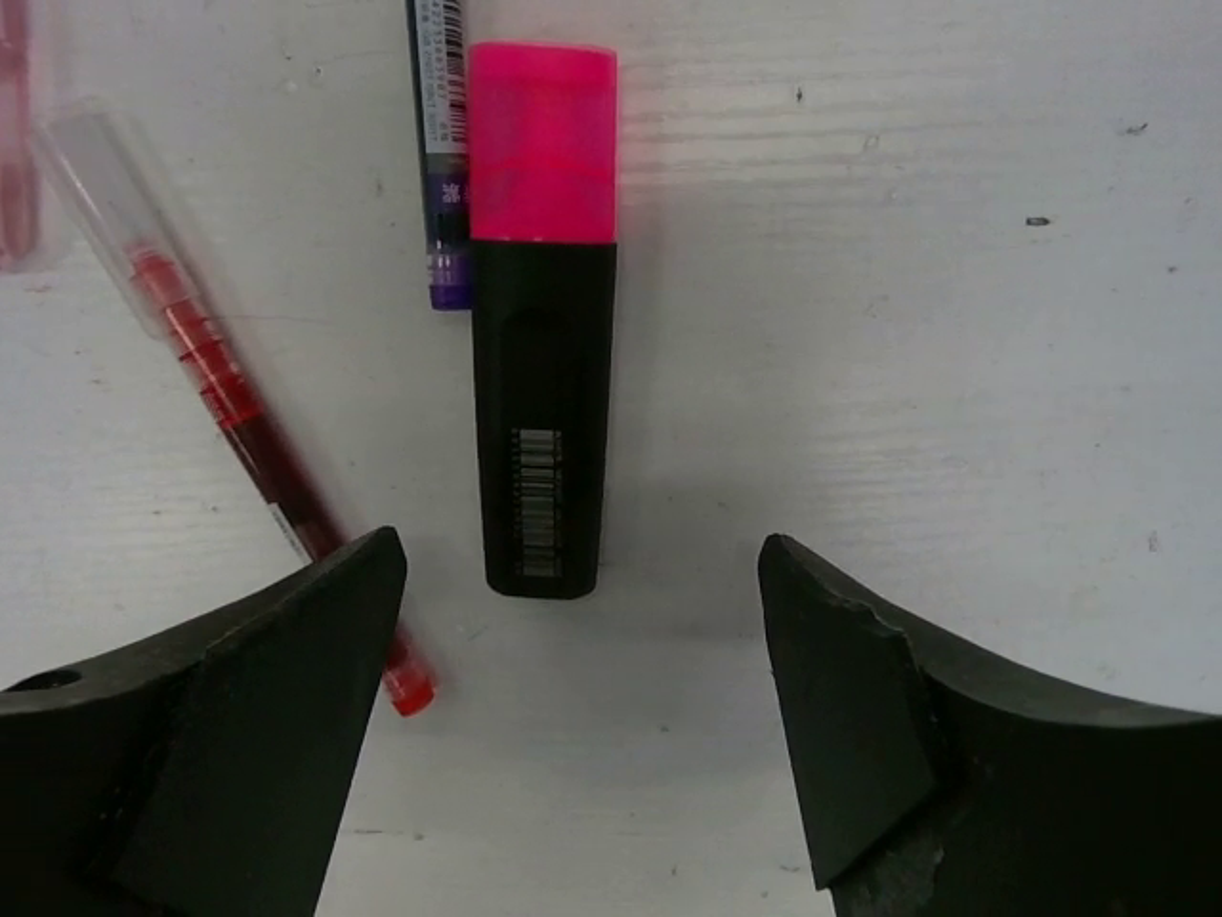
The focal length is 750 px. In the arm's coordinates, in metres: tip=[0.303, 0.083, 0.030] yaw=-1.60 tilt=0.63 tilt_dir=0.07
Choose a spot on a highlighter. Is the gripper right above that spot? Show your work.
Highlighter: pixel (545, 100)
Going straight down, the gripper lands at: (583, 543)
Error right in the picture ≈ -0.005 m
Error up in the picture ≈ 0.082 m
Picture right, in the arm's axes = (cos(yaw), sin(yaw)) = (cos(-1.60), sin(-1.60)) = (-0.029, -1.000)
Picture up, in the arm's axes = (-sin(yaw), cos(yaw)) = (1.000, -0.029)
Move = error right × picture right + error up × picture up = -0.005 × (-0.029, -1.000) + 0.082 × (1.000, -0.029) = (0.082, 0.003) m
New position = tip + move = (0.303, 0.083) + (0.082, 0.003) = (0.385, 0.086) m
Distance to move = √(0.082² + 0.003²) = 0.082 m
Lined up (within 0.02 m)? 0.082 ≥ 0.02, so no
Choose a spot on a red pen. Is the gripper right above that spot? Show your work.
Red pen: pixel (90, 163)
Going straight down, the gripper lands at: (583, 543)
Error right in the picture ≈ -0.099 m
Error up in the picture ≈ 0.075 m
Picture right, in the arm's axes = (cos(yaw), sin(yaw)) = (cos(-1.60), sin(-1.60)) = (-0.029, -1.000)
Picture up, in the arm's axes = (-sin(yaw), cos(yaw)) = (1.000, -0.029)
Move = error right × picture right + error up × picture up = -0.099 × (-0.029, -1.000) + 0.075 × (1.000, -0.029) = (0.078, 0.097) m
New position = tip + move = (0.303, 0.083) + (0.078, 0.097) = (0.381, 0.180) m
Distance to move = √(0.078² + 0.097²) = 0.124 m
Lined up (within 0.02 m)? 0.124 ≥ 0.02, so no
